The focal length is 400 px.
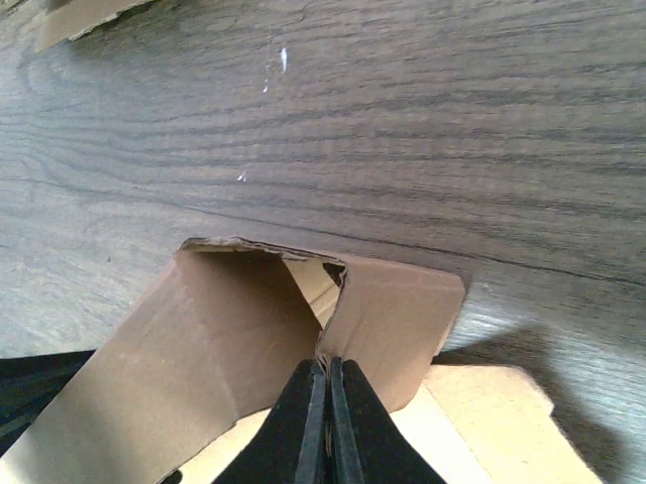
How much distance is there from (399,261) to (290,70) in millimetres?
108

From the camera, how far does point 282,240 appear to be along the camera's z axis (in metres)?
0.200

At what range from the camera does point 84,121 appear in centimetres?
29.3

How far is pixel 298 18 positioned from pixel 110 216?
188 mm

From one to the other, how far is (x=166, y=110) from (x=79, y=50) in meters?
0.116

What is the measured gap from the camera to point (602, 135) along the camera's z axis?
0.130 m

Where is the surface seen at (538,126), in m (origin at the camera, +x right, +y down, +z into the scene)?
(0.077, -0.041, 0.139)

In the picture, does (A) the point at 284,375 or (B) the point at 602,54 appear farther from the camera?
(B) the point at 602,54

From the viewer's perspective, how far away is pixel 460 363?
0.514 feet

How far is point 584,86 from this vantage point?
13.1 centimetres

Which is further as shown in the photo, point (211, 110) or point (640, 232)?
point (211, 110)

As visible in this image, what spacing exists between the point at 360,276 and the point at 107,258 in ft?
0.812

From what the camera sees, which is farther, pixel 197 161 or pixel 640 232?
pixel 197 161

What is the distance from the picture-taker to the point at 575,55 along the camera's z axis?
132 mm

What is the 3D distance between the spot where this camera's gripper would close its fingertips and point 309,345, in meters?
0.014

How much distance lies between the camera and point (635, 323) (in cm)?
12.7

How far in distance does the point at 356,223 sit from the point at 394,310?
6.9 centimetres

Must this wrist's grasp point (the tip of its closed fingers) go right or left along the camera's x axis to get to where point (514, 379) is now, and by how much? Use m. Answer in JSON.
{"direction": "right", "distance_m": 0.070}

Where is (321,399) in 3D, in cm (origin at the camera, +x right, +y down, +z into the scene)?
(0.0, 3.0, 7.4)

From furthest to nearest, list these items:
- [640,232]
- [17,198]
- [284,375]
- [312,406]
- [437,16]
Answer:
[17,198] > [437,16] > [640,232] > [284,375] > [312,406]

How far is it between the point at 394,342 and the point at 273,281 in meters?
0.042

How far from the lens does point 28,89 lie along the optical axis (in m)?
0.337

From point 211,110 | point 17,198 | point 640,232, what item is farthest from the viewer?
point 17,198

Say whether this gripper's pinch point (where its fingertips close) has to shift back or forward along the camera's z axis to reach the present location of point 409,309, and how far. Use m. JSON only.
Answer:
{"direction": "forward", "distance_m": 0.027}

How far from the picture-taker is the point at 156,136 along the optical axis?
0.817 feet

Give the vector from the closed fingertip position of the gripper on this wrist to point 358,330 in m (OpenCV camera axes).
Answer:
(0.008, -0.011, 0.010)

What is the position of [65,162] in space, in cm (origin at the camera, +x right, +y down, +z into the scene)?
(-20.3, -6.3, 30.9)
